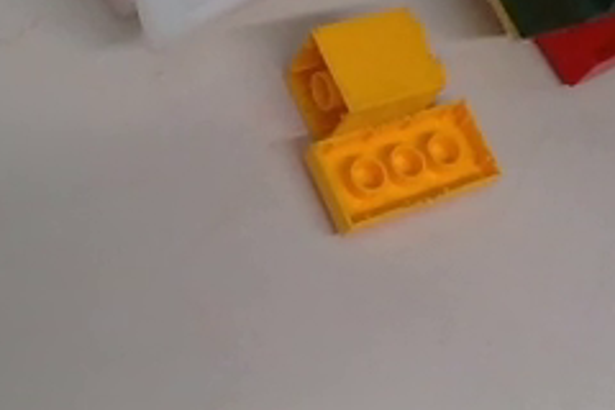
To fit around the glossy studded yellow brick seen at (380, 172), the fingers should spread 31 millimetres.
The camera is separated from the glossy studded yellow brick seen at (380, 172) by 337 millimetres.
